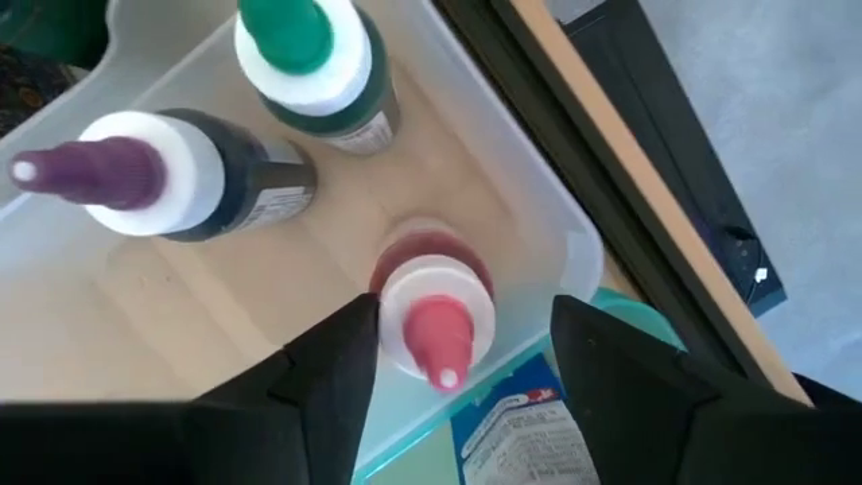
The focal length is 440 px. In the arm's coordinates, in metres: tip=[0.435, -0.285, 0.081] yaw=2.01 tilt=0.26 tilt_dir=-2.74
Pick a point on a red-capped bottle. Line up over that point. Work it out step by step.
Red-capped bottle: at (434, 313)
Going straight down, the gripper lands at: (471, 314)
Gap right in the image ≈ -0.009 m
Gap up in the image ≈ 0.004 m
Image right, in the arm's axes = (cos(yaw), sin(yaw)) = (cos(2.01), sin(2.01)) = (-0.425, 0.905)
Image up, in the arm's axes = (-sin(yaw), cos(yaw)) = (-0.905, -0.425)
Move = gap right × image right + gap up × image up = -0.009 × (-0.425, 0.905) + 0.004 × (-0.905, -0.425) = (0.000, -0.010) m
Target = tip + move = (0.435, -0.285) + (0.000, -0.010) = (0.435, -0.295) m
Distance to move = √(0.000² + (-0.010)²) = 0.010 m
Already lined up (within 0.02 m)? 0.010 < 0.02, so yes
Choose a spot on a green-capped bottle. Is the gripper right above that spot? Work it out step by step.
Green-capped bottle: at (313, 54)
Going straight down, the gripper lands at: (471, 314)
Gap right in the image ≈ -0.034 m
Gap up in the image ≈ 0.058 m
Image right, in the arm's axes = (cos(yaw), sin(yaw)) = (cos(2.01), sin(2.01)) = (-0.425, 0.905)
Image up, in the arm's axes = (-sin(yaw), cos(yaw)) = (-0.905, -0.425)
Move = gap right × image right + gap up × image up = -0.034 × (-0.425, 0.905) + 0.058 × (-0.905, -0.425) = (-0.038, -0.055) m
Target = tip + move = (0.435, -0.285) + (-0.038, -0.055) = (0.397, -0.340) m
Distance to move = √((-0.038)² + (-0.055)²) = 0.067 m
Lined up (within 0.02 m)? 0.067 ≥ 0.02, so no
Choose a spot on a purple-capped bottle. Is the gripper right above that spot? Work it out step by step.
Purple-capped bottle: at (160, 175)
Going straight down, the gripper lands at: (471, 314)
Gap right in the image ≈ -0.067 m
Gap up in the image ≈ 0.034 m
Image right, in the arm's axes = (cos(yaw), sin(yaw)) = (cos(2.01), sin(2.01)) = (-0.425, 0.905)
Image up, in the arm's axes = (-sin(yaw), cos(yaw)) = (-0.905, -0.425)
Move = gap right × image right + gap up × image up = -0.067 × (-0.425, 0.905) + 0.034 × (-0.905, -0.425) = (-0.002, -0.075) m
Target = tip + move = (0.435, -0.285) + (-0.002, -0.075) = (0.433, -0.360) m
Distance to move = √((-0.002)² + (-0.075)²) = 0.075 m
Lined up (within 0.02 m)? 0.075 ≥ 0.02, so no
